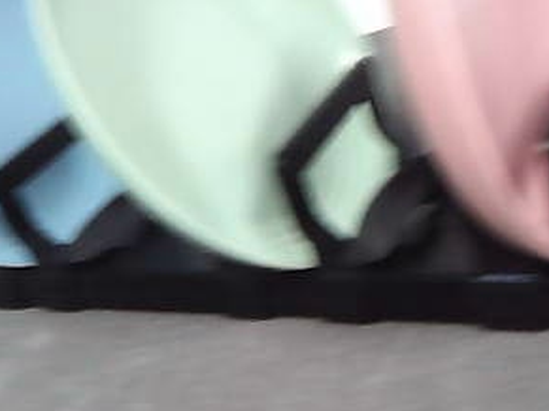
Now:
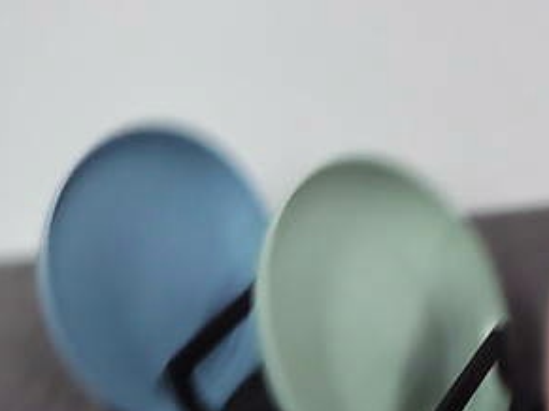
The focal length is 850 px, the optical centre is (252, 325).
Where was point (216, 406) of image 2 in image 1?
[64, 240]
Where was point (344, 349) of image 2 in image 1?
[177, 100]
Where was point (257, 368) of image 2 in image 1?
[113, 191]
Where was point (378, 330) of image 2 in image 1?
[221, 85]
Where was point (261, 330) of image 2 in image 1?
[44, 46]
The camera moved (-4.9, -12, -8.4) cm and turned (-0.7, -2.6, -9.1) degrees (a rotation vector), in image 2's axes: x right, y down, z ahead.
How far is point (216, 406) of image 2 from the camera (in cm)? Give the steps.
Same point in image 1: (64, 240)
Lens distortion: small
Without the rotation = (64, 240) rotated by (0.7, 2.6, 9.1) degrees = (120, 205)
Shift in y = 205 − 406 = -201 px
Pixels from centre = 205 − 325 = -120 px
Depth = (focal length × move down − pixels from centre × move ahead) ÷ shift = (850 × (-12) − (-120) × (-8.4)) ÷ (-201) = (-10200 − 1008) ÷ (-201) = -11208 ÷ (-201) = 55.8 cm
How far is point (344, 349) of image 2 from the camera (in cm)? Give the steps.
Same point in image 1: (177, 100)
Lens distortion: small
Without the rotation = (177, 100) rotated by (0.7, 2.6, 9.1) degrees = (253, 83)
Shift in y = 83 − 349 = -266 px
Pixels from centre = 83 − 325 = -242 px
Depth = (focal length × move down − pixels from centre × move ahead) ÷ shift = (850 × (-12) − (-242) × (-8.4)) ÷ (-266) = (-10200 − 2032.8) ÷ (-266) = -12232.8 ÷ (-266) = 46.0 cm
